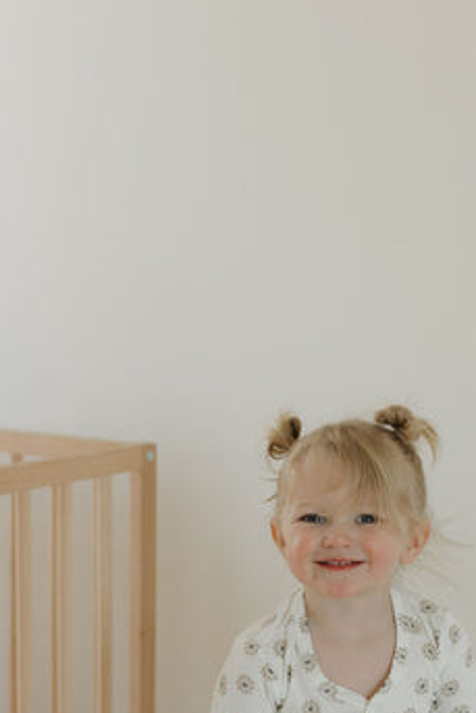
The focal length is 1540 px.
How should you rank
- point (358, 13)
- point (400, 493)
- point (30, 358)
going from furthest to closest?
point (30, 358) → point (358, 13) → point (400, 493)

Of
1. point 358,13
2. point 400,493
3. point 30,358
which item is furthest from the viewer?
point 30,358

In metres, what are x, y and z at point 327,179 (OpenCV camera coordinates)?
(0.11, -0.22, 1.96)

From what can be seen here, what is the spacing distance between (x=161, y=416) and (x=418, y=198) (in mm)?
493

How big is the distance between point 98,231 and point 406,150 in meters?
0.50

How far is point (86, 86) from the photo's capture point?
2.17m

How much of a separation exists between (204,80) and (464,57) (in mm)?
379

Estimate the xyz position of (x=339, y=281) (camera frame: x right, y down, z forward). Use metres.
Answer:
(0.13, -0.09, 1.95)

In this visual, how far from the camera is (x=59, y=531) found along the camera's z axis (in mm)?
1866

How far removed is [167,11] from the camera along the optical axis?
6.83ft

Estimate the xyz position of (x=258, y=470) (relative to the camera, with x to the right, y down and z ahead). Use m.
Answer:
(0.03, 0.15, 2.04)

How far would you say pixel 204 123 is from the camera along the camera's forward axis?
2062mm

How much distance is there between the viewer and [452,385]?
1.87m

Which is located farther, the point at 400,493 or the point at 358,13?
the point at 358,13

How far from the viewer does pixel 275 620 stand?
1.56 metres

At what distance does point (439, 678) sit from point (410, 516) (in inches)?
7.3

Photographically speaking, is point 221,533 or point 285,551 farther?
point 221,533

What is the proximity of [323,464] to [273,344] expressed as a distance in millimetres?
539

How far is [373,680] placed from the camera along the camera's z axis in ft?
5.05

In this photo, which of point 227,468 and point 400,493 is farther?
point 227,468

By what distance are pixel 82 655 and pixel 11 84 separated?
2.69 feet

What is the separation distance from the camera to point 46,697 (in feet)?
7.51

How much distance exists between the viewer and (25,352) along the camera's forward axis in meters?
2.26
